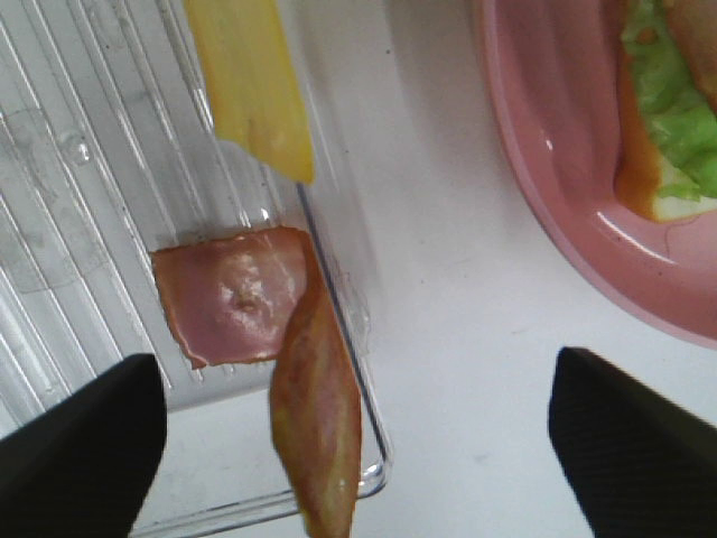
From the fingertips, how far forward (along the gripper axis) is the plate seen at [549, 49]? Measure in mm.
57 mm
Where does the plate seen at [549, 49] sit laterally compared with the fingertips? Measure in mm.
53 mm right
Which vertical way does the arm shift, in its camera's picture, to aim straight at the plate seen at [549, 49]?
up
